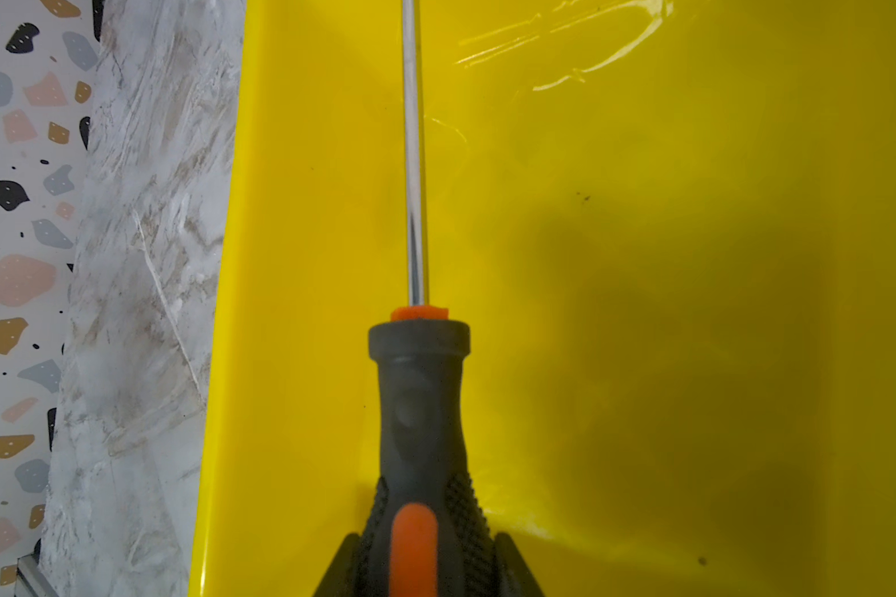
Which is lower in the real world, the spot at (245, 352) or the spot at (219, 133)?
spot at (219, 133)
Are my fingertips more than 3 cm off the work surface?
yes
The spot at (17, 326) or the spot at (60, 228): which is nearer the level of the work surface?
spot at (60, 228)
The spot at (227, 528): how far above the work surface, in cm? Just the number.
7.1
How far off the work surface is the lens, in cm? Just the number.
14.7
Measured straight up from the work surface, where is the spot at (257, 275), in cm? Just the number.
6.9
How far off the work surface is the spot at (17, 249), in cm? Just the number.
3.4
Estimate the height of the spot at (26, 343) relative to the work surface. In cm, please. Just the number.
1.7
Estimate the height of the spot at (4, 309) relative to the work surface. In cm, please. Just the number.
3.8
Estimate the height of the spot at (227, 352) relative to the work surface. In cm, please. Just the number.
7.6
